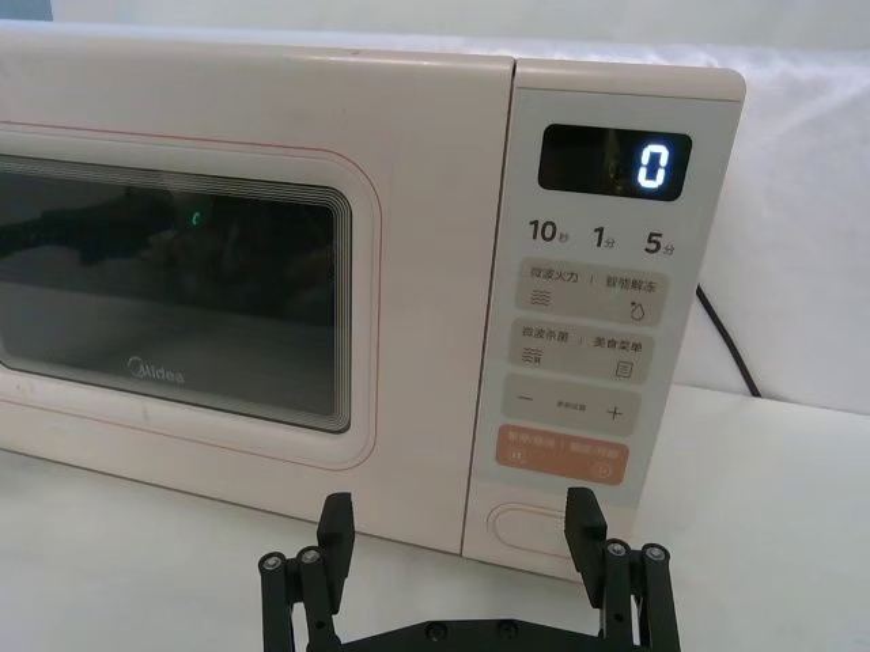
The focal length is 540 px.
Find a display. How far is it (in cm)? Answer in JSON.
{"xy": [585, 159], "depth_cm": 19.9}
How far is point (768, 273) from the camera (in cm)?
46.2
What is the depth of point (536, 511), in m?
0.261
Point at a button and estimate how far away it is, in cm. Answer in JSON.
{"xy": [617, 295], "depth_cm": 21.4}
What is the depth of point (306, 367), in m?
0.267
